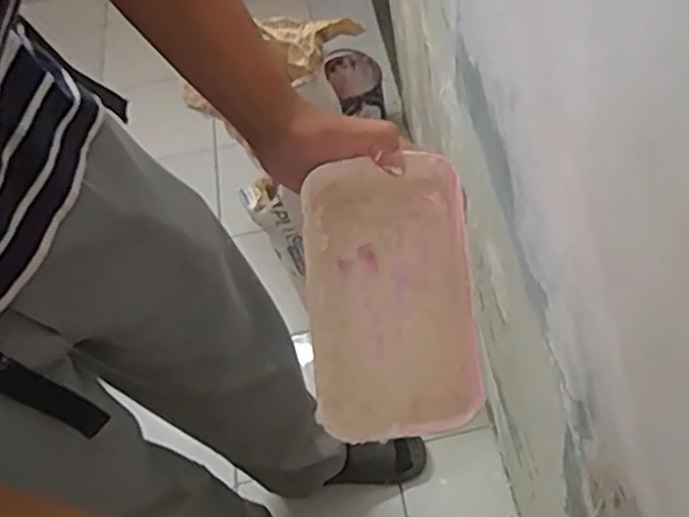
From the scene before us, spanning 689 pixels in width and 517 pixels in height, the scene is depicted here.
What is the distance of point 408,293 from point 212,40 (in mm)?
220

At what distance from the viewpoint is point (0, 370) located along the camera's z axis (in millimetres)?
555

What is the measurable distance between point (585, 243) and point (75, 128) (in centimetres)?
43.2

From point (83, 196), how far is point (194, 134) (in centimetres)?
123.8

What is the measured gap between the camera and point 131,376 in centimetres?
84.6

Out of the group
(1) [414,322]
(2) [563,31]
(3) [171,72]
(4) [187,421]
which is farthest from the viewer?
(3) [171,72]

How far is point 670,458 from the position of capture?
14.13 inches

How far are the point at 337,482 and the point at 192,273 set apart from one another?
0.655m

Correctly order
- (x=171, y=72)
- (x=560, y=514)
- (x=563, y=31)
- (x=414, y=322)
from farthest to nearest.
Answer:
(x=171, y=72), (x=560, y=514), (x=414, y=322), (x=563, y=31)

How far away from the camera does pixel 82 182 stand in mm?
620

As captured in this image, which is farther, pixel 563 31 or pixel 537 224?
pixel 537 224

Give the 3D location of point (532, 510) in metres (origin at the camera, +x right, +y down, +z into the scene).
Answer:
(0.277, 0.373, 0.929)

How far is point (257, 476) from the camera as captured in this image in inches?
46.71

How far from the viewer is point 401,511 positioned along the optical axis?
1203mm

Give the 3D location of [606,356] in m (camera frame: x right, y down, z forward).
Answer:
(0.183, 0.068, 0.440)

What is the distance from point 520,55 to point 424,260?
0.572 feet

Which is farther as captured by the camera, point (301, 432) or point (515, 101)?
point (301, 432)

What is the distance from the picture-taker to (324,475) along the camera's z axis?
1.150 metres

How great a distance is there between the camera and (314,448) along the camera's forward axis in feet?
3.731

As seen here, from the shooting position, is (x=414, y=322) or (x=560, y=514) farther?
(x=560, y=514)

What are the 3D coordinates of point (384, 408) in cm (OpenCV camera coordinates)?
(3.1, 11.2, 49.1)

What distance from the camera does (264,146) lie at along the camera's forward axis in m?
0.500

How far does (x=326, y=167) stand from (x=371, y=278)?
10.1 centimetres
